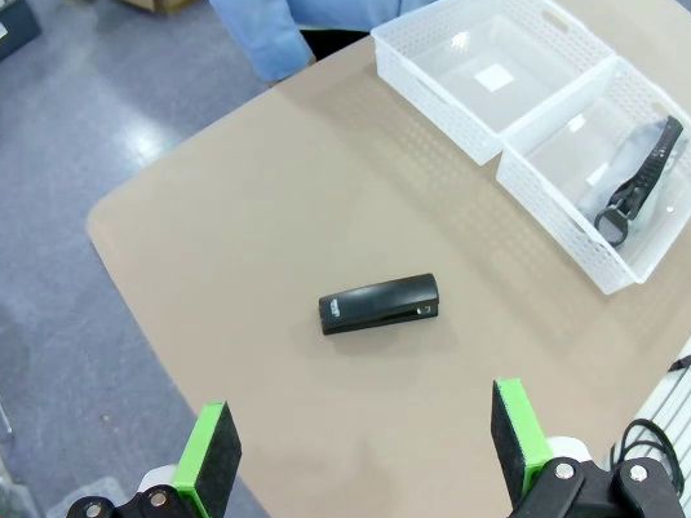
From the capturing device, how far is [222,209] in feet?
1.716

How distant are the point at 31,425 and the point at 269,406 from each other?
132.6 cm

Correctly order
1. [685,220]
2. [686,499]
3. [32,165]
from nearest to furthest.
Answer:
[685,220] < [686,499] < [32,165]

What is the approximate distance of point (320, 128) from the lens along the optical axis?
0.569 m

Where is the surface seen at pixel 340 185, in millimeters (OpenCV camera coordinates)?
(-6, -85, 536)

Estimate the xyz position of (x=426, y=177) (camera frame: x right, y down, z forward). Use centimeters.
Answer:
(9.6, -9.6, 54.2)

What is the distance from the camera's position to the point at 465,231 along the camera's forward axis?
1.690 ft

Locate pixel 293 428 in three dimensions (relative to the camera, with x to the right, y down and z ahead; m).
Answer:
(-0.049, 0.164, 0.431)

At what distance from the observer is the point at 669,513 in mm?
67

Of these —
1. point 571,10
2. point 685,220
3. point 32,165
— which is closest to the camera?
point 685,220

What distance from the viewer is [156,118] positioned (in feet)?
5.760

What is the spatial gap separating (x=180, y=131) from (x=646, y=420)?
69.46 inches

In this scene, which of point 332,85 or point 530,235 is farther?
point 332,85

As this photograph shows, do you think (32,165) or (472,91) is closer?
(472,91)

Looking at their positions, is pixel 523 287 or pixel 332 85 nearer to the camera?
pixel 523 287

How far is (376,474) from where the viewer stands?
41.4 centimetres

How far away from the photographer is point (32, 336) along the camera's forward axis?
54.16 inches

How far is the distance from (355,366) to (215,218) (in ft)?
0.752

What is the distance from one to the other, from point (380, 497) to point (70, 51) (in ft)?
8.255

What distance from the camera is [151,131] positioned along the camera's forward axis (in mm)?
1730

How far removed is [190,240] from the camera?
0.507m

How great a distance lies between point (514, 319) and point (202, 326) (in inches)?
13.01

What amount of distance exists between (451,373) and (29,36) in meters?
2.828
